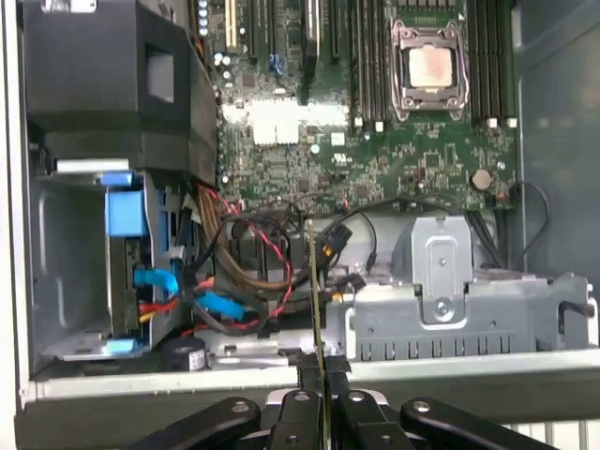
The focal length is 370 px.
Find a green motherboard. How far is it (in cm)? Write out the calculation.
Position in the image: (296, 133)
Edge pixels: (222, 104), (513, 104)
Size in pixels = 513 - 222 = 291 px
Real size ≈ 29.8 cm
Distance = focal length × real size / size in pixels = 370 × 29.8 / 291 = 37.9 cm
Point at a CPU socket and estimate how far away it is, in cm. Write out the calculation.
Position in the image: (429, 82)
Edge pixels: (429, 28), (429, 110)
Size in pixels = 110 - 28 = 82 px
Real size ≈ 8.4 cm
Distance = focal length × real size / size in pixels = 370 × 8.4 / 82 = 37.9 cm
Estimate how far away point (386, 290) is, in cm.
29.5
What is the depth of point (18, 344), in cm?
21.5
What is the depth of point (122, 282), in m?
0.231
